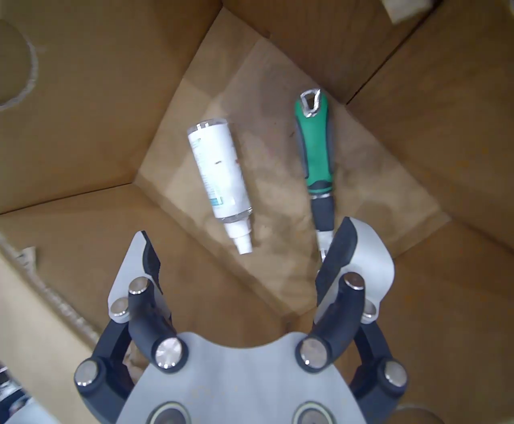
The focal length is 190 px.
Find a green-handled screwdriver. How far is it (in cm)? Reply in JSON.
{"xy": [315, 148], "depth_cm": 16.3}
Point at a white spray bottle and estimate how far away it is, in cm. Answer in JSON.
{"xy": [219, 172], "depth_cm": 17.9}
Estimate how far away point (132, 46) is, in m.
0.126
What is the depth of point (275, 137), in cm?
19.1
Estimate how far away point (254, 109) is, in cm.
18.8
